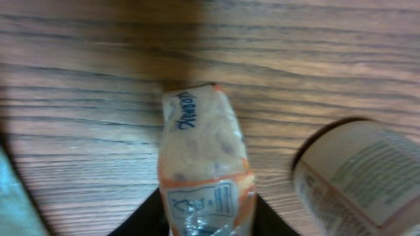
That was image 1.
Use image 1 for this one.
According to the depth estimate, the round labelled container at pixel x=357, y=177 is 9.4 centimeters from the camera.
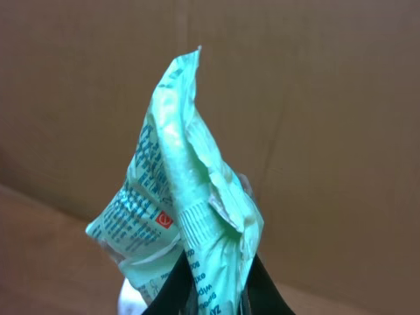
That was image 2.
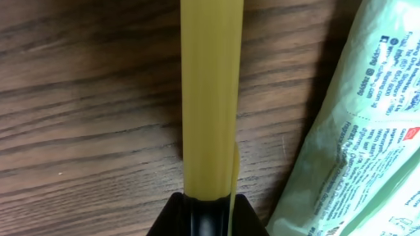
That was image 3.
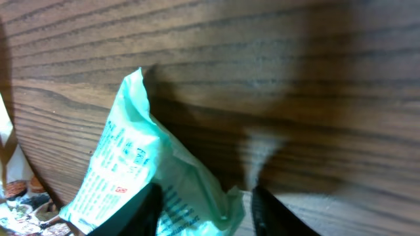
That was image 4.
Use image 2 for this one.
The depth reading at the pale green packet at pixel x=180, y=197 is 8.1 centimeters.
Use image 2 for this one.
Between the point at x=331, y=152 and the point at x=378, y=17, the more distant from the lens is the point at x=331, y=152.
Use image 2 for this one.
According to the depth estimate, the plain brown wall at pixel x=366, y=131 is 32.6 centimeters from the camera.
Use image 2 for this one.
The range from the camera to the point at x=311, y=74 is 31.3 centimeters.
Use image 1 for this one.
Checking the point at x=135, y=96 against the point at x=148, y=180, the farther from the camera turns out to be the point at x=148, y=180.
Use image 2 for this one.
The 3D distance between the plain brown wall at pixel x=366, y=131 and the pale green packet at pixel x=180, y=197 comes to 31.5 centimeters.
